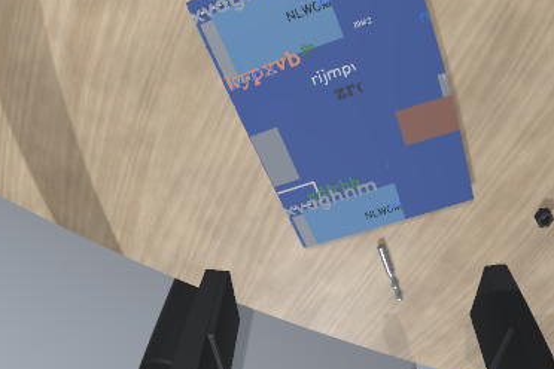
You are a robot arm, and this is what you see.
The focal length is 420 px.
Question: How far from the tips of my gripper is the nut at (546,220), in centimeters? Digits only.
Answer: 30.2

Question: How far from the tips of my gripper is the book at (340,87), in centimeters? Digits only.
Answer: 19.8

